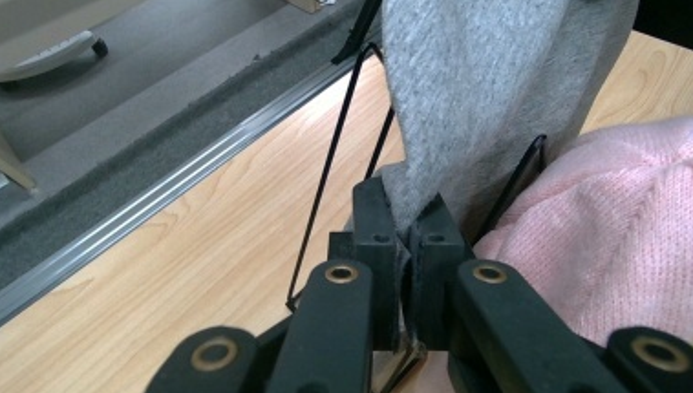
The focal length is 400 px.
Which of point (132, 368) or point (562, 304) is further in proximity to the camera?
point (132, 368)

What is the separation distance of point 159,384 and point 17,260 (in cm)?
130.3

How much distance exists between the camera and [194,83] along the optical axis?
137.3 cm

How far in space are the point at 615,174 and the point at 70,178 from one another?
139.6 centimetres

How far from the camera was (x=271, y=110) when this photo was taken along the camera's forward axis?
49.58 inches

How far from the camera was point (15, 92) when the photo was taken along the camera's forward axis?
56.18 inches

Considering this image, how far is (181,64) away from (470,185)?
59.68 inches

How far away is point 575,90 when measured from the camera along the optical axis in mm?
158

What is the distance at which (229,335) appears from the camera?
6.2 centimetres

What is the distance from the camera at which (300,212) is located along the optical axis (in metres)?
0.348

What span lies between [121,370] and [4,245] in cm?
109.2

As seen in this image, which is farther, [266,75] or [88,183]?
[266,75]

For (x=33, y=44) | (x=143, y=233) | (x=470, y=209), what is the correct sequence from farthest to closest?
(x=33, y=44) → (x=143, y=233) → (x=470, y=209)

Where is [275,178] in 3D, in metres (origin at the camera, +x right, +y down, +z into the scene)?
(-0.066, -0.017, 0.372)

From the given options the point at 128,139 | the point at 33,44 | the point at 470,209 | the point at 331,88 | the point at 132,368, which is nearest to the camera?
the point at 470,209

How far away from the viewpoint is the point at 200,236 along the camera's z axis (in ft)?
1.127

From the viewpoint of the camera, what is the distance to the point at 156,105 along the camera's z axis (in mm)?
1326

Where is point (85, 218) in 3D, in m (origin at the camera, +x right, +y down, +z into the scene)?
(-0.721, 0.060, 1.099)

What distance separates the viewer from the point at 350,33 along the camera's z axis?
1.457 metres

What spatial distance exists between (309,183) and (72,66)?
1575 mm

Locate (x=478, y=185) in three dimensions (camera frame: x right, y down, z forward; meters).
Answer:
(0.051, -0.004, 0.151)

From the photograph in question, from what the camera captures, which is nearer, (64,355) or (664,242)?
(664,242)

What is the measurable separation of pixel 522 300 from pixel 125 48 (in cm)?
180.4
